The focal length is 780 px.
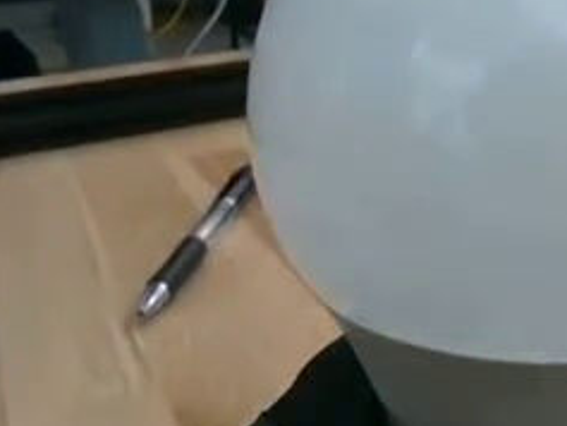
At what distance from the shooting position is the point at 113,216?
40.9 centimetres

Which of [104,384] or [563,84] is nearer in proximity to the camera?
[563,84]

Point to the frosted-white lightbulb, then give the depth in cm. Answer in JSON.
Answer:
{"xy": [539, 101], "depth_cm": 5.2}

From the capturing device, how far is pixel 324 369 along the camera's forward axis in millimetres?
86

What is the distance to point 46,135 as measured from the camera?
506 millimetres

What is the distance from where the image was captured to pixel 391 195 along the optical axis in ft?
0.189

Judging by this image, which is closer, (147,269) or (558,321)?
(558,321)

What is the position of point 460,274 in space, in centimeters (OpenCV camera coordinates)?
(1.3, 0.5, 5.6)

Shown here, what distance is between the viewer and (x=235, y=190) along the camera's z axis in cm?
40.7

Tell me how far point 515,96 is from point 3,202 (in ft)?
1.362

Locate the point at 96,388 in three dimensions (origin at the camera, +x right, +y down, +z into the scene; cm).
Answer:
(-5.9, 5.8, 27.7)

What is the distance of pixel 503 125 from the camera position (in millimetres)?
53

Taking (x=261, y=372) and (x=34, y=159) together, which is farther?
(x=34, y=159)

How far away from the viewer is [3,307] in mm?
337

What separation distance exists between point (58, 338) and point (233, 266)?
0.240 feet

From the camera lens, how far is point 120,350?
29.7 centimetres

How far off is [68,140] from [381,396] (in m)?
0.457

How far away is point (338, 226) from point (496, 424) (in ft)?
0.072
